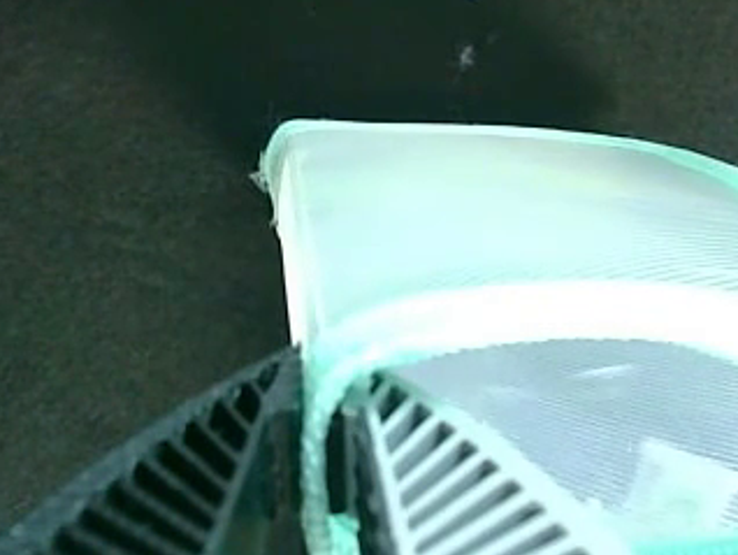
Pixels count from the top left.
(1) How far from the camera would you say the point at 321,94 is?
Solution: The point at 321,94 is at a depth of 30.0 cm.
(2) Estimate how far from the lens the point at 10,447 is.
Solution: In camera coordinates, the point at 10,447 has a depth of 28.8 cm.
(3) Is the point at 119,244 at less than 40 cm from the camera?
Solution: yes
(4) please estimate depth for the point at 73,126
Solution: The camera sees the point at 73,126 at a depth of 28.7 cm.
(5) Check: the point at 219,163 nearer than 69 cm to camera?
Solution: yes
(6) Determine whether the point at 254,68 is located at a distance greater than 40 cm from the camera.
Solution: no
